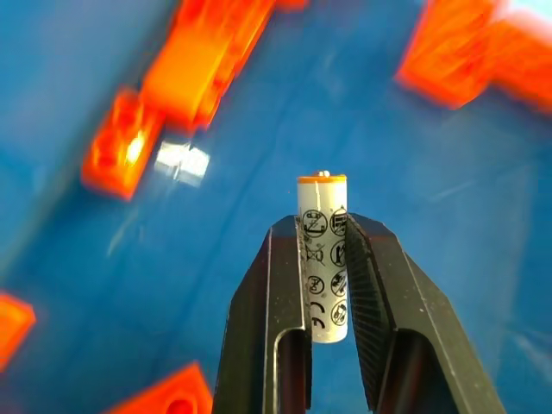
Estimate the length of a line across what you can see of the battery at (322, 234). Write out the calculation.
Actual size ~ 5.1 cm
Edges: (322, 172), (323, 342)
Apparent size = sqrt((323 - 322)**2 + (342 - 172)**2) = 170 px
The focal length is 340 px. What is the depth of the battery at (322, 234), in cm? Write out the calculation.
Depth = focal length * actual size / apparent size = 340 * 5.1 / 170 = 10.2 cm
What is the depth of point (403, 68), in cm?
16.3
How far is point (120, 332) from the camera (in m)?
0.11
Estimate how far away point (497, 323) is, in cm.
13.6
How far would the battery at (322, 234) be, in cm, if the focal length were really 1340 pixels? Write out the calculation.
Depth = focal length * actual size / apparent size = 1340 * 5.1 / 170 = 40.2 cm
